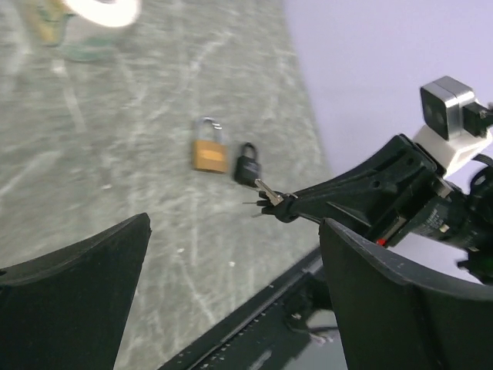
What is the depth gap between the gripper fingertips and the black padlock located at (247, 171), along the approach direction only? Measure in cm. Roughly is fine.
30 cm

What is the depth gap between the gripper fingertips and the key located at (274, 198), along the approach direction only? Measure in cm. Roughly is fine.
9 cm

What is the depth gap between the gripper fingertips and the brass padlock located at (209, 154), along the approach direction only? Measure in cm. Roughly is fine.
29 cm

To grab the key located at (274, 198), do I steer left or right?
Right

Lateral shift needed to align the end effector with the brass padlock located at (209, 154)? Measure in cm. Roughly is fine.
6 cm to the left

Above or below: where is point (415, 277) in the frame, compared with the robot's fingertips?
Below

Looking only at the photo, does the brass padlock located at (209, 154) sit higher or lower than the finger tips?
Higher

